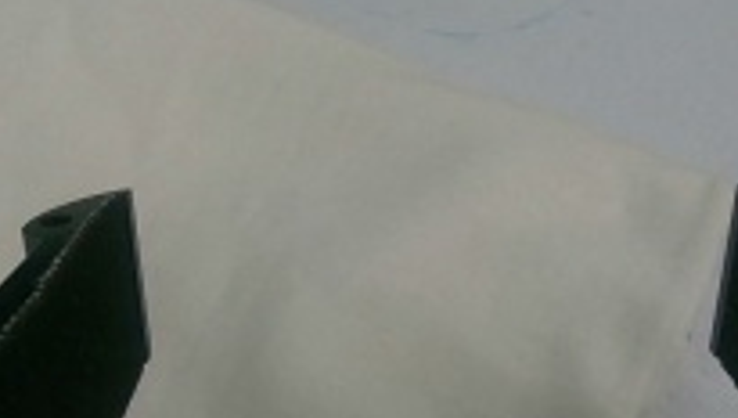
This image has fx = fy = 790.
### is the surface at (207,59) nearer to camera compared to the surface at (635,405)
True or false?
false

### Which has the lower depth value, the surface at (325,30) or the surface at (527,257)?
surface at (527,257)

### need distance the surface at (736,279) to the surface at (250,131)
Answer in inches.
5.1

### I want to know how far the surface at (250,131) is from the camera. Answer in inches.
7.8

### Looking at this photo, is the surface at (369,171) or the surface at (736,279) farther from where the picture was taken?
surface at (369,171)

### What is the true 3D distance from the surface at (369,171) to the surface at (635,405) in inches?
3.2

